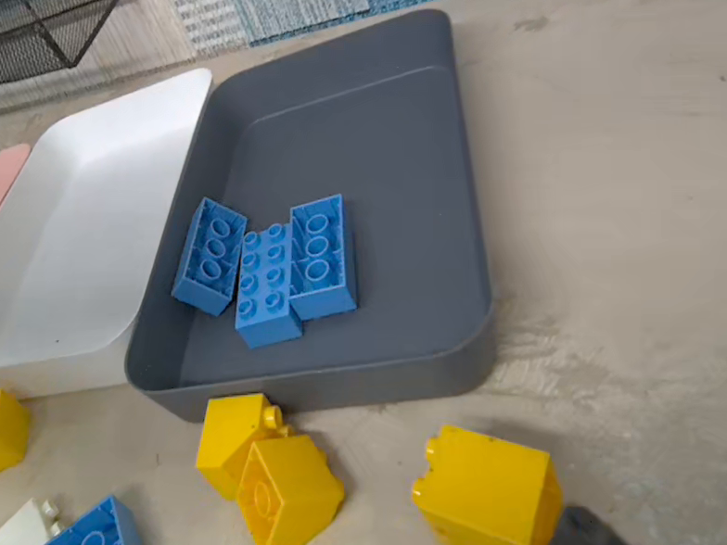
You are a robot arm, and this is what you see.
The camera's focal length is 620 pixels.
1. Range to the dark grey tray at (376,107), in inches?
17.6 in.
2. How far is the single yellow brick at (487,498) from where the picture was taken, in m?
0.236 m.
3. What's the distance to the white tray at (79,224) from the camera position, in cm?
48.6 cm.
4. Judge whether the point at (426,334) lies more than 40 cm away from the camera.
No.
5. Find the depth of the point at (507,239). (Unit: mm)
343 mm.
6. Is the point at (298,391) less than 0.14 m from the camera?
No.
